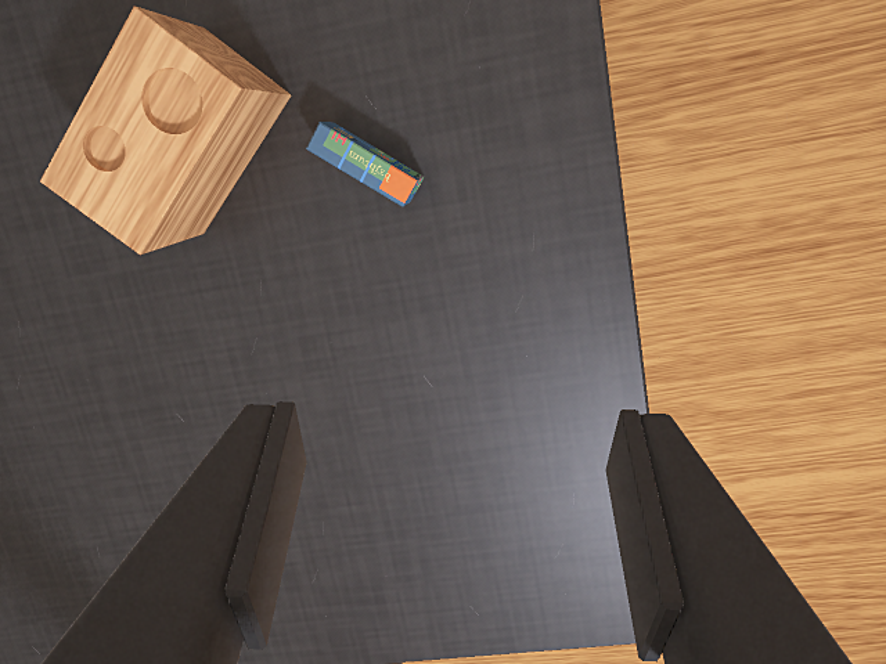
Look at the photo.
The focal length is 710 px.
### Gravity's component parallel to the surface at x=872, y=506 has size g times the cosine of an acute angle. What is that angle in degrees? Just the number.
90

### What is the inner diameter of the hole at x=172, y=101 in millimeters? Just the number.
31

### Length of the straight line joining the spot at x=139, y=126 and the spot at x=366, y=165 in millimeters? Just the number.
114

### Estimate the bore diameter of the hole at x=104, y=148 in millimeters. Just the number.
22

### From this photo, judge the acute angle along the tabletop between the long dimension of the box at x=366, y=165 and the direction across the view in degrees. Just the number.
30

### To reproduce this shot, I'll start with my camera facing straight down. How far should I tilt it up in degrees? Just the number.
17

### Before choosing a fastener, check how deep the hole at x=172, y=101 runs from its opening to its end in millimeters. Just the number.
7

